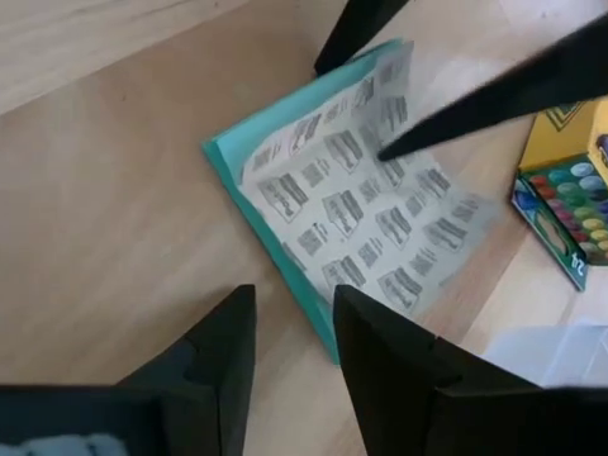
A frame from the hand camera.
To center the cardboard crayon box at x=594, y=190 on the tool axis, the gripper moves 5.2 in to the right and 0.4 in up.
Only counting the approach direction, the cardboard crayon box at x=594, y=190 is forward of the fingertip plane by 2.8 in.
